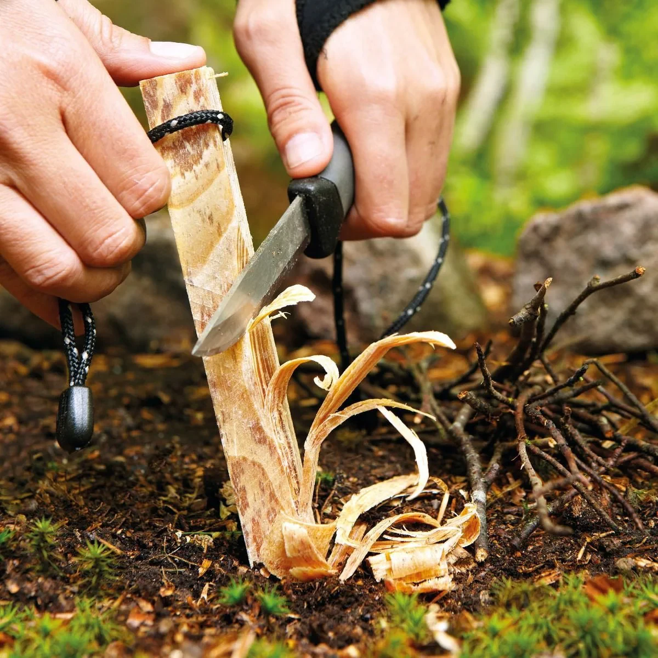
**What depth would a depth sensor at the camera report for the knife?**
13.5 inches.

**What depth would a depth sensor at the camera report for the cord loop around stick at x=82, y=359?**
13.7 inches.

**What depth would a depth sensor at the camera report for the wooden stick at x=207, y=284?**
13.2 inches.

**What depth would a depth sensor at the camera report for the surface at x=226, y=207?**
13.1 inches.

**What depth would a depth sensor at the camera report for the surface at x=37, y=13?**
12.7 inches.

